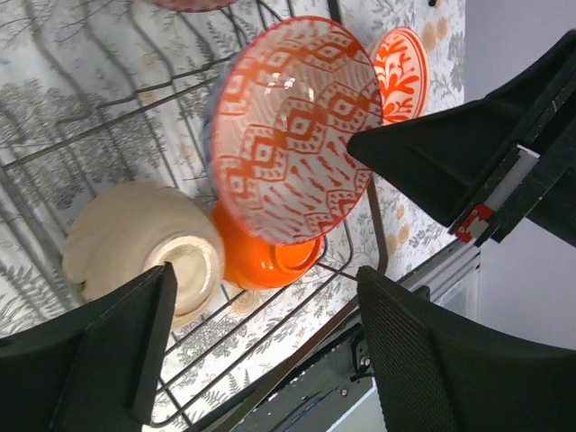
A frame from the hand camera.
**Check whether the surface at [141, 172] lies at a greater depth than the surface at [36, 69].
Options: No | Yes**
Yes

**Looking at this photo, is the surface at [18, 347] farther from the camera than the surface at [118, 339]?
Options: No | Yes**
No

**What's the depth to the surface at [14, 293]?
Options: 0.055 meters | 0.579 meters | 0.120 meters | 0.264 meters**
0.264 meters

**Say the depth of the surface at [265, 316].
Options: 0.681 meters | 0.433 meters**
0.433 meters

